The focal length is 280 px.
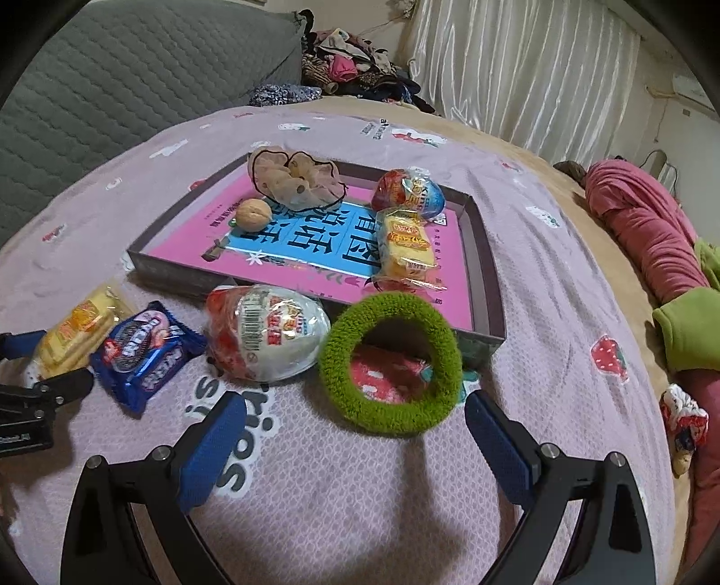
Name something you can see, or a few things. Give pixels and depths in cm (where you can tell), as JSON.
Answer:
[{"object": "green fuzzy ring", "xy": [391, 362]}, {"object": "beige scrunchie", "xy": [293, 179], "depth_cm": 24.9}, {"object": "walnut", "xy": [254, 215], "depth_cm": 22.8}, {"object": "small toy", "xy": [684, 425]}, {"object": "yellow snack packet", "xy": [407, 245], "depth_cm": 21.3}, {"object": "grey quilted headboard", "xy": [112, 76]}]

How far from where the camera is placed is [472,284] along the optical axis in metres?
0.233

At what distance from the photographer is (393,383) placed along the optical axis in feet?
0.552

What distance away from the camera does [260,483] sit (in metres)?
0.112

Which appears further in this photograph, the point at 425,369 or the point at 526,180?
the point at 526,180

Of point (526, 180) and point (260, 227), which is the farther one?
point (526, 180)

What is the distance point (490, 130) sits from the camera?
71.12 inches

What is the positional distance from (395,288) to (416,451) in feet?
0.415

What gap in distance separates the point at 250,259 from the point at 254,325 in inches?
4.38

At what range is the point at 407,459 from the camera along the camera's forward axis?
0.428ft

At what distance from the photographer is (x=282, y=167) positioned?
0.843 ft

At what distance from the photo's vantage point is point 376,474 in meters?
0.123

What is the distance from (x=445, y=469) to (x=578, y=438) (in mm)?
114

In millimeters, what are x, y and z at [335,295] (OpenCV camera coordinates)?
(-17, -14, 207)

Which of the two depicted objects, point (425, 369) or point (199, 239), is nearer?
point (425, 369)

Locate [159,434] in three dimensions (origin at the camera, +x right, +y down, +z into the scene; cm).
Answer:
(-11.3, 6.8, 11.7)

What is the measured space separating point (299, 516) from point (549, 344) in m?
0.228

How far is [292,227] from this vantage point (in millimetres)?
256
